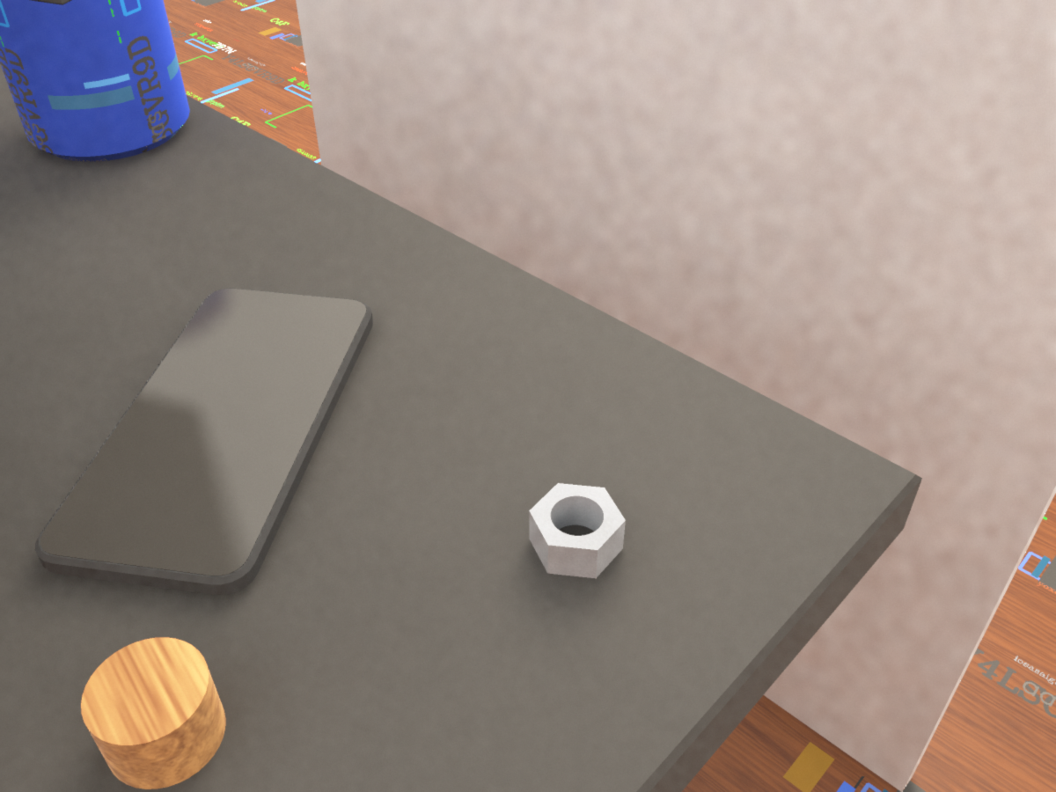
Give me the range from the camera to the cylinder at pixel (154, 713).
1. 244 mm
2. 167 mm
1
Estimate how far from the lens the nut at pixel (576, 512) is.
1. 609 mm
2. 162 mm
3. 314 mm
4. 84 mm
3
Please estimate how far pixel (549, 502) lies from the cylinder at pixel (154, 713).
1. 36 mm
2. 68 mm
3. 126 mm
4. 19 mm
3
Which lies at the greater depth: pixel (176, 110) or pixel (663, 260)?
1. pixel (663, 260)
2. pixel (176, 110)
1
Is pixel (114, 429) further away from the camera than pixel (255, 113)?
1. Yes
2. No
2
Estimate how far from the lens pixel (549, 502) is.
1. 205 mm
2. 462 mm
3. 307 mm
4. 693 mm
3
